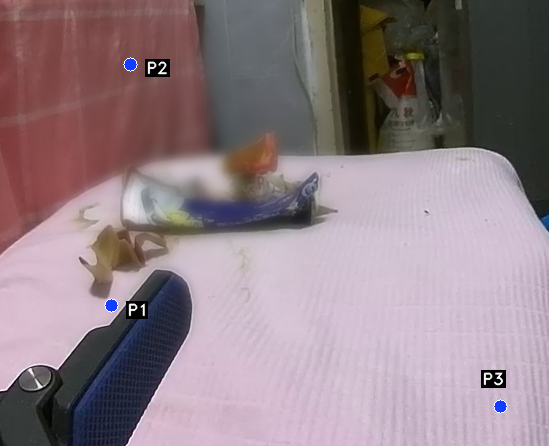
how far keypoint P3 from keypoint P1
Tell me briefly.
Straight line: 0.242 meters.
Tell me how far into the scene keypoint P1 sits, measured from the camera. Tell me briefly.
It's about 0.316 meters away.
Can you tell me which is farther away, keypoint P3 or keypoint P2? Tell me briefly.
Keypoint P2, by depth.
